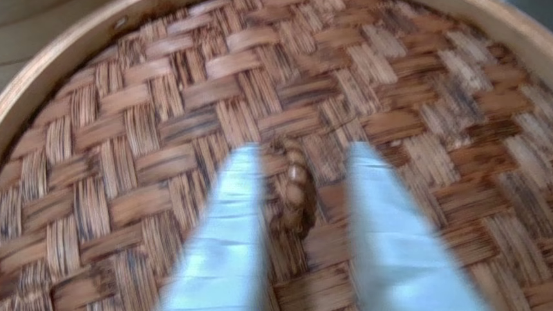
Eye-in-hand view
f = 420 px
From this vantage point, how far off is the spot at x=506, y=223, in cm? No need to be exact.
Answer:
14 cm
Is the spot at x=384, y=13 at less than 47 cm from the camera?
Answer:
yes
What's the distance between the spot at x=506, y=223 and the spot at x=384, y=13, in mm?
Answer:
110 mm
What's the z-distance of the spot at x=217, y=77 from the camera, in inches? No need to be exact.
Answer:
7 in
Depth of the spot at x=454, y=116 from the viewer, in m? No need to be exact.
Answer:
0.17 m
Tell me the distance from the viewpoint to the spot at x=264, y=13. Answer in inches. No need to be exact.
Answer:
8 in
